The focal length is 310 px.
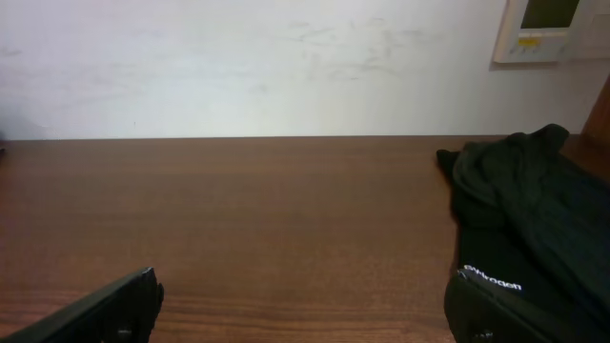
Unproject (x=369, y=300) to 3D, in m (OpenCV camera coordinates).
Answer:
(0.063, 0.123, 0.290)

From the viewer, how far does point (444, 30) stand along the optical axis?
21.23 inches

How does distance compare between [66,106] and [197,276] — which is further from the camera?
[66,106]

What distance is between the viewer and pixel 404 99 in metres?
0.598

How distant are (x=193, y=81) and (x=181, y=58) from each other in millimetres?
44

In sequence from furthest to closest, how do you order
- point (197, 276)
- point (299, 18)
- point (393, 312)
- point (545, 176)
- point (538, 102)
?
point (538, 102) → point (299, 18) → point (545, 176) → point (197, 276) → point (393, 312)

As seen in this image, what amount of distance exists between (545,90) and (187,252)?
69.4 cm

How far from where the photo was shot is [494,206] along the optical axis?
1.274 ft

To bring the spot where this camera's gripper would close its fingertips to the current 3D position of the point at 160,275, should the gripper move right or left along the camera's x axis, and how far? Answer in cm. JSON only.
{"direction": "left", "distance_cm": 14.8}

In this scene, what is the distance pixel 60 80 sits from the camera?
57.9 centimetres

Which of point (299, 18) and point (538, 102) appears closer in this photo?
point (299, 18)

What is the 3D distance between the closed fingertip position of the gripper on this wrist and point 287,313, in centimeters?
20.8

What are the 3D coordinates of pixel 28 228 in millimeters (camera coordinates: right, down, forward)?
(-352, 74, 393)

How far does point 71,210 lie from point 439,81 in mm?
642

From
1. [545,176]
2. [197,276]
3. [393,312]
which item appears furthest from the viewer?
[545,176]

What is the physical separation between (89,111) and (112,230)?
0.347 meters

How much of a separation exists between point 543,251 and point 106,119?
2.411 ft

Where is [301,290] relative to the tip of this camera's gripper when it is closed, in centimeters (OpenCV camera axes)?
(0.0, 8.2, 20.7)

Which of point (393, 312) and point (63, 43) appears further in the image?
point (63, 43)

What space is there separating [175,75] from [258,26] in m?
0.181

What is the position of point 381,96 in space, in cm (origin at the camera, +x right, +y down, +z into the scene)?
(15.3, -14.2, 59.6)

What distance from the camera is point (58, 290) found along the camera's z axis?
1.006 feet

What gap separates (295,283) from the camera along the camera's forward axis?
12.18 inches

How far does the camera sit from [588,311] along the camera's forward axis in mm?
265

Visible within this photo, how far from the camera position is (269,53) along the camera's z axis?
1.827 feet

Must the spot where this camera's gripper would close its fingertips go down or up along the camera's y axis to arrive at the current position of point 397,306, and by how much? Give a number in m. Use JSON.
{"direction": "down", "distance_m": 0.091}

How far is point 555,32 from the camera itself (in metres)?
0.535
